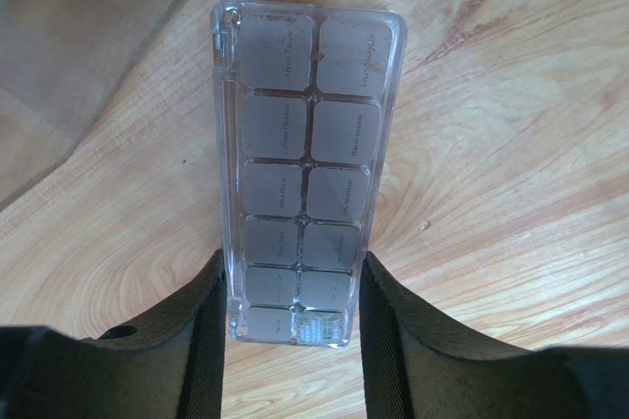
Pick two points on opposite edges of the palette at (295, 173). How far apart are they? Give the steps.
Real span: about 5.2 cm
Opposite edges: (220, 168), (379, 180)
Apparent span = sqrt((379 - 220)^2 + (180 - 168)^2) = 159 px
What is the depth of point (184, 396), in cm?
7.2
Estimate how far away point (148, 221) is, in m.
0.147
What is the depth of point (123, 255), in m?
0.156
